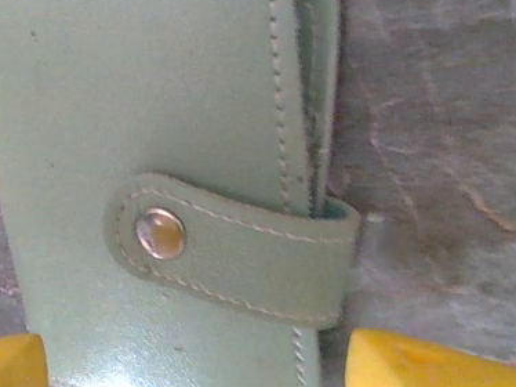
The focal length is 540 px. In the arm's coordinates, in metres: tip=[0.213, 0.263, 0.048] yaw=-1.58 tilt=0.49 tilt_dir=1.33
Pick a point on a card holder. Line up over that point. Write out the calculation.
Card holder: pixel (146, 171)
Spot straight below the gripper: (222, 315)
Gap right in the picture ~ -0.017 m
Gap up in the picture ~ 0.026 m
Picture right, in the arm's axes = (cos(yaw), sin(yaw)) = (cos(-1.58), sin(-1.58)) = (-0.009, -1.000)
Picture up, in the arm's axes = (-sin(yaw), cos(yaw)) = (1.000, -0.009)
Move = gap right * picture right + gap up * picture up = -0.017 * (-0.009, -1.000) + 0.026 * (1.000, -0.009) = (0.026, 0.017) m
Goal = tip + move = (0.213, 0.263) + (0.026, 0.017) = (0.239, 0.280) m
Length of the move = sqrt(0.026**2 + 0.017**2) = 0.031 m
Lined up before the move (within 0.02 m)? 0.031 >= 0.02, so no
